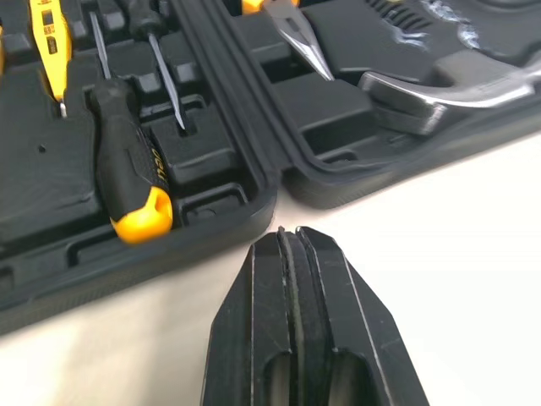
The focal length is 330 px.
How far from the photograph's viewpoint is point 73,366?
4.68 inches

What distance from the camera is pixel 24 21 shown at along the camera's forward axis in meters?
0.18

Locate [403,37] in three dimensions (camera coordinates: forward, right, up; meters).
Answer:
(0.177, 0.073, 0.089)

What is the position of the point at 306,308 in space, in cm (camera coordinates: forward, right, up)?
(6.3, 0.7, -2.0)

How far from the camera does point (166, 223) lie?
0.13 m

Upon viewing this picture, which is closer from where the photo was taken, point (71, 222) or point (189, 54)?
point (71, 222)

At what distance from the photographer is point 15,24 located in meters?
0.18

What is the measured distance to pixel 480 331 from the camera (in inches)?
4.69

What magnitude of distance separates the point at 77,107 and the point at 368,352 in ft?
0.51

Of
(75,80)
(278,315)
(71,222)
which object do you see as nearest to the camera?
(278,315)

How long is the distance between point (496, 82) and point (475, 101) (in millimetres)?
18

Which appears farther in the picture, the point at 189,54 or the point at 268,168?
the point at 189,54

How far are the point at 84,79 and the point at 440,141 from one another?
16.6cm

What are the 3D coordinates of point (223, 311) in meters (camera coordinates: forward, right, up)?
(0.063, -0.008, -0.020)

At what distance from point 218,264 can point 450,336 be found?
0.300ft

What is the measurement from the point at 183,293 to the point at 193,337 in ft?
0.06

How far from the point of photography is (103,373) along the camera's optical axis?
0.12 meters

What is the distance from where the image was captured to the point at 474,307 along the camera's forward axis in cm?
12.3

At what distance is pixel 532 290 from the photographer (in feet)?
0.41

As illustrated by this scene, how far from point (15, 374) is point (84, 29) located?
0.17 m

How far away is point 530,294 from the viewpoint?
125mm

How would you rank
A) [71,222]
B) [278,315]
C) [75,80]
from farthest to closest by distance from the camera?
[75,80]
[71,222]
[278,315]

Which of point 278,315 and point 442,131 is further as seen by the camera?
point 442,131
